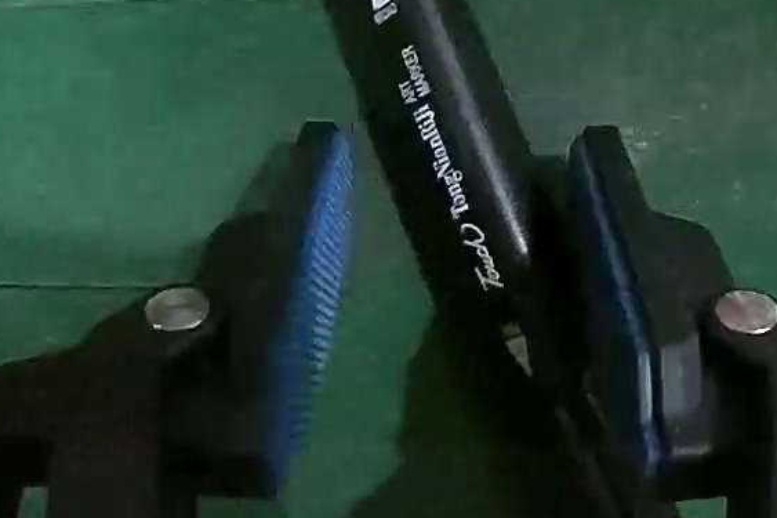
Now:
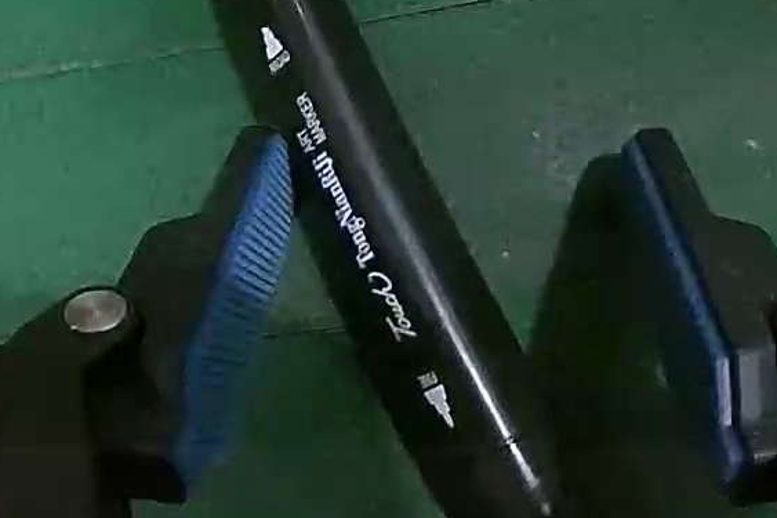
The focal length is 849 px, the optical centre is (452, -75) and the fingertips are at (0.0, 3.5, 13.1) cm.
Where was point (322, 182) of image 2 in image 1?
[422, 133]
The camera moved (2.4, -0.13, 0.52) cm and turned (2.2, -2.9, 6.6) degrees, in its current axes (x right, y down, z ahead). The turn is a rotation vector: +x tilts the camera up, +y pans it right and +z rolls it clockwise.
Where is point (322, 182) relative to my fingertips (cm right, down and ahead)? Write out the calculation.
Match in image 1: (422, 133)
Lens distortion: small
Corrected for the turn = (422, 133) rotated by (-2.2, 2.9, -6.6) degrees = (491, 168)
Disparity in x = 491 − 322 = 169 px
Pixels from centre = 491 − 452 = 39 px
Depth = (focal length × move right − pixels from centre × move ahead) ÷ disparity = (849 × 2.4 − 39 × 0.52) ÷ 169 = (2037.6 − 20.28) ÷ 169 = 2017.32 ÷ 169 = 11.9 cm
Right of the camera ≈ -1.9 cm
Down from the camera ≈ 3.8 cm
Offset = (right, down, depth) − fingertips = (-1.9, 3.8, 11.9) − (0.0, 3.5, 13.1) = (-1.9, 0.3, -1.2) cm
Between the fingers? yes
